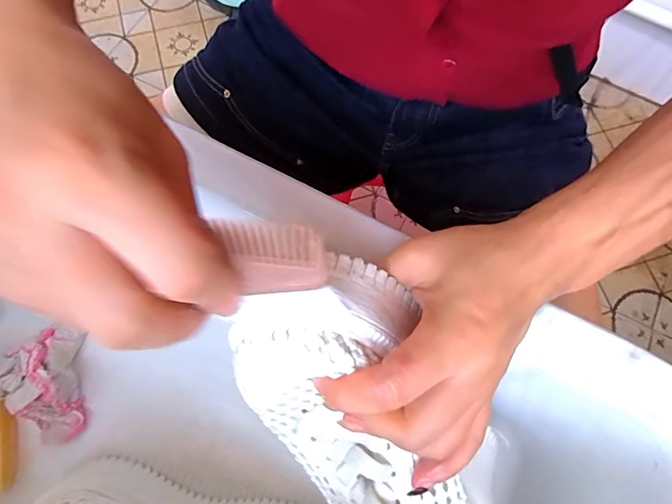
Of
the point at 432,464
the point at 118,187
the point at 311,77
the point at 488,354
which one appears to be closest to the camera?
the point at 118,187

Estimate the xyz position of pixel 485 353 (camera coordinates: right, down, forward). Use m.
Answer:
(0.065, 0.044, 0.180)

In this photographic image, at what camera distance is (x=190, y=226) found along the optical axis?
121 millimetres

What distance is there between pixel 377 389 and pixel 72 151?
0.133 meters

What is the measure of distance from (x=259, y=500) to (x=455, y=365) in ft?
0.853

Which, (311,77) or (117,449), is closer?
(117,449)

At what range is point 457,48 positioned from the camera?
282 mm

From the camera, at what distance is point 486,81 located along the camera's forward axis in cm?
31.9

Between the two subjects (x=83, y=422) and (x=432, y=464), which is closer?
(x=432, y=464)

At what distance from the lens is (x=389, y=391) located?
0.167 meters

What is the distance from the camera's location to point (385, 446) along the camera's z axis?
0.220 metres

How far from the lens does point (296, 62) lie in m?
0.423

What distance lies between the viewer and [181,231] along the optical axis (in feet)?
0.394

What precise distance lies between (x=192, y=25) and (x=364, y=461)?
1244mm

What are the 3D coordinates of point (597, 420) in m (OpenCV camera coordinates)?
(0.175, 0.112, 0.277)

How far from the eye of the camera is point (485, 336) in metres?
0.181

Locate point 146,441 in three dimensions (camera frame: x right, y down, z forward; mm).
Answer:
(-162, 161, 362)

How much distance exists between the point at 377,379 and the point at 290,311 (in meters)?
0.048

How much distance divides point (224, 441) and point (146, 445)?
0.064m

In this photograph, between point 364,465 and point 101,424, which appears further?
point 101,424

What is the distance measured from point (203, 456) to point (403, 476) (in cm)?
21.6

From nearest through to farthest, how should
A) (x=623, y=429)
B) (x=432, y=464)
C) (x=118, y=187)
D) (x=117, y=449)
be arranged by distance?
(x=118, y=187), (x=432, y=464), (x=623, y=429), (x=117, y=449)

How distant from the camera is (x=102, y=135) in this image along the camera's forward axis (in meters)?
0.113
